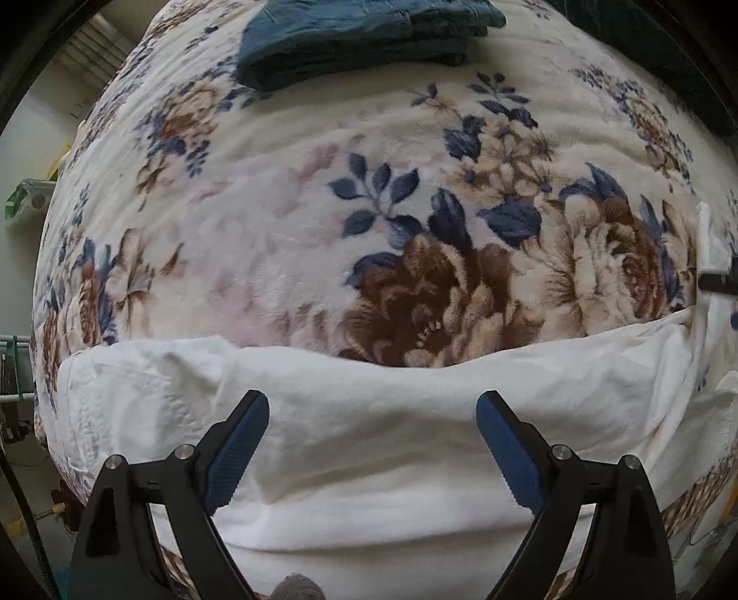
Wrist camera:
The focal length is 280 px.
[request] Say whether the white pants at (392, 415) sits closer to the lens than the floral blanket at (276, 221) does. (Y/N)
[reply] Y
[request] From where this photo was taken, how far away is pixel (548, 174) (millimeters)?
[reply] approx. 180mm
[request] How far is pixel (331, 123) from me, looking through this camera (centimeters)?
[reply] approx. 20.3cm
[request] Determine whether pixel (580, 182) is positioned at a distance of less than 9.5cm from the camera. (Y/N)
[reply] N
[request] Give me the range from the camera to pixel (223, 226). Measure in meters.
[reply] approx. 0.204m
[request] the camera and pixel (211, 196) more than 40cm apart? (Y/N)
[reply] N
